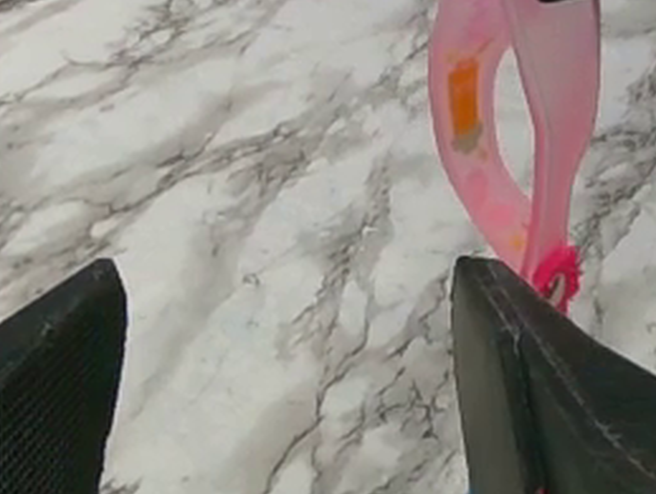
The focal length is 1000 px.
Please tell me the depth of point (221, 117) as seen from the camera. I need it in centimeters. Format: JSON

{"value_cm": 51.1}

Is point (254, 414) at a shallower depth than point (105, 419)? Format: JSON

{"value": false}

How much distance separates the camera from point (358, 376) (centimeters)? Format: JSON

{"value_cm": 39.0}

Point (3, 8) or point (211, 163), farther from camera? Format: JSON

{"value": "point (3, 8)"}

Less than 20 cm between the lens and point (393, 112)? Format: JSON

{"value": false}

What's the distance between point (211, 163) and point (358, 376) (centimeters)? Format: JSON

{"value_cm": 14.9}

